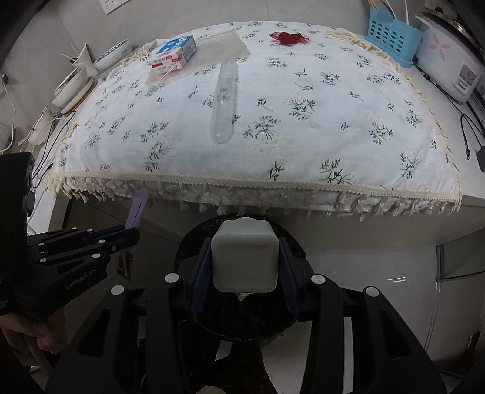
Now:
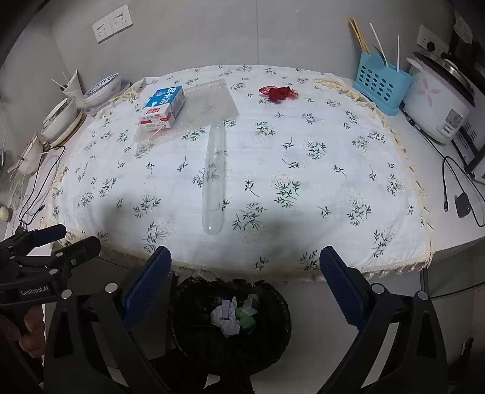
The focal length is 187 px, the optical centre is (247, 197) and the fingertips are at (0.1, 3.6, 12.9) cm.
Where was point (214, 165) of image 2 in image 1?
[225, 89]
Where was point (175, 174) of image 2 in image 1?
[185, 101]
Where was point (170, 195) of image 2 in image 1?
[179, 117]
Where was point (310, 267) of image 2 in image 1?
[334, 179]
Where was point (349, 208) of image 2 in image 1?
[370, 126]
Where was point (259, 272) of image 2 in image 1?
[274, 184]
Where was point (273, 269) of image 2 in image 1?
[290, 179]
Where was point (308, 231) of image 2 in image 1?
[328, 140]
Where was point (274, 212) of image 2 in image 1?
[289, 124]
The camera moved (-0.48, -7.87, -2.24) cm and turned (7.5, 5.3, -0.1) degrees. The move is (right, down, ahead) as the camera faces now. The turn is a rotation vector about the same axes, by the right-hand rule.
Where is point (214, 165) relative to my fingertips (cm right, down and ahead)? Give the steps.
In image 1: (225, 89)
Lens distortion: too large to triangulate
Depth by eye ≈ 28.3 cm
Right of the camera ≈ -5.1 cm
Down from the camera ≈ -5.0 cm
Offset = (right, down, depth) − fingertips = (-5.1, -5.0, 28.3) − (0.1, 3.6, 12.9) = (-5.2, -8.6, 15.4) cm
Between the fingers? no
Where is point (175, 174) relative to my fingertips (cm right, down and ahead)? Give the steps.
In image 1: (185, 101)
Lens distortion: too large to triangulate
Depth by eye ≈ 27.8 cm
Right of the camera ≈ -11.3 cm
Down from the camera ≈ -3.6 cm
Offset = (right, down, depth) − fingertips = (-11.3, -3.6, 27.8) − (0.1, 3.6, 12.9) = (-11.4, -7.2, 14.9) cm
Between the fingers? no
